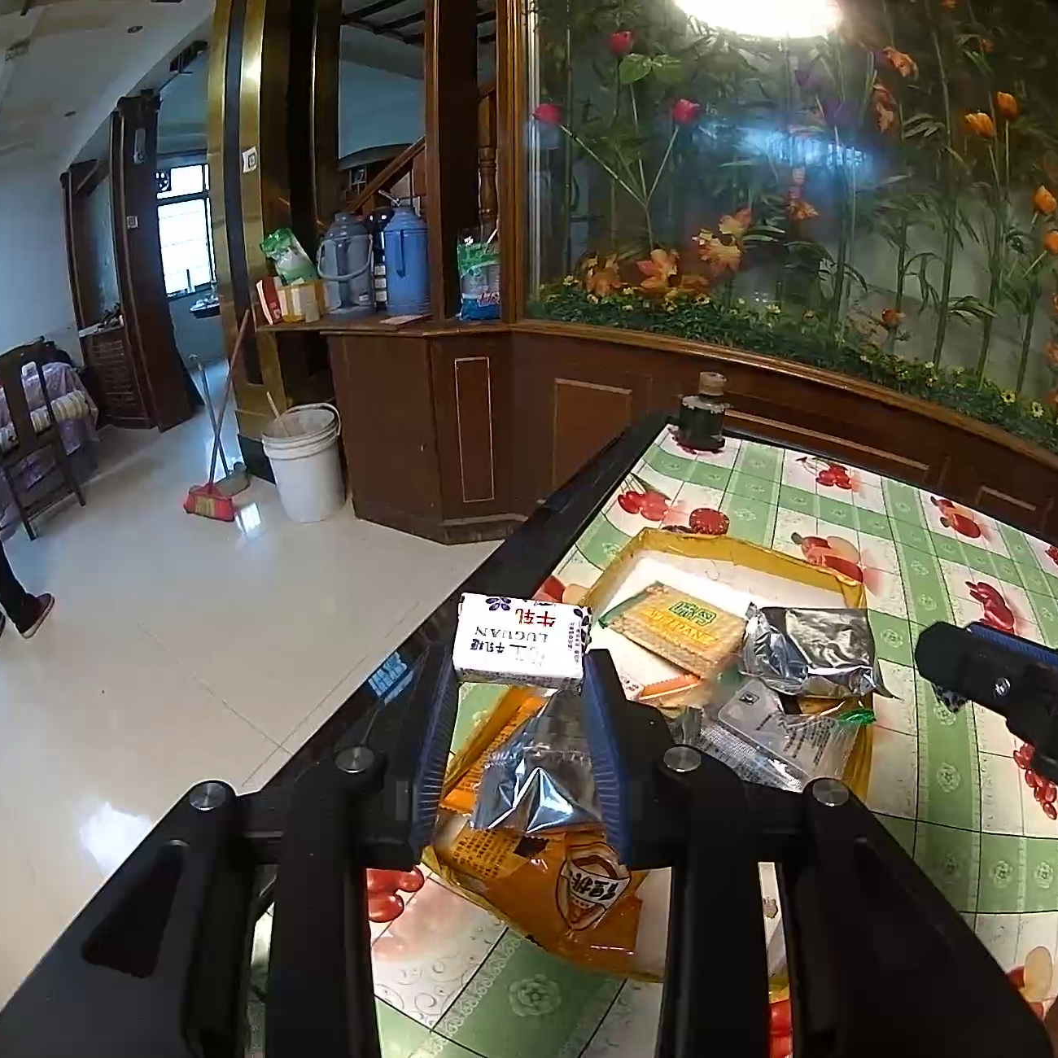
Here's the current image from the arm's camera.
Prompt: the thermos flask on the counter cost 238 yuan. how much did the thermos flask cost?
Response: it cost 238 yuan.

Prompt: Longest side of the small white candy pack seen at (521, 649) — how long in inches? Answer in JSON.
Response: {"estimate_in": 1.2}

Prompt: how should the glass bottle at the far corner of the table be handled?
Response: hold it firmly around the body and keep it upright so it doesn't tip or break.

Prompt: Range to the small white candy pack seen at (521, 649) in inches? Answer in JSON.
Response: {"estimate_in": 4.6}

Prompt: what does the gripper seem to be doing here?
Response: picking up or sorting packaged snacks

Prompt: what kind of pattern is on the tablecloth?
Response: it has green and white checks with red fruit printed on it.

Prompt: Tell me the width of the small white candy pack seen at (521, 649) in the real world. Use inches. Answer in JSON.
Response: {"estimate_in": 0.8}

